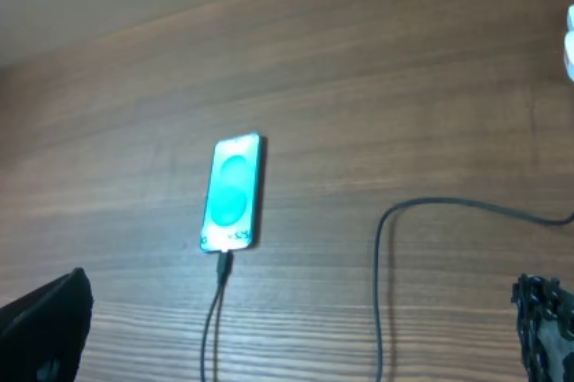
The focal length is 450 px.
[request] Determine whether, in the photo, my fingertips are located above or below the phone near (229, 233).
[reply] Below
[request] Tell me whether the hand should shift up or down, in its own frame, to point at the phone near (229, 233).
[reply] Down
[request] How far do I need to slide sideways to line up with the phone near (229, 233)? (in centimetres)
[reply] Left 8.7 centimetres
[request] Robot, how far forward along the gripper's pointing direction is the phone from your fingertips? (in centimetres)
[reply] Roughly 33.4 centimetres
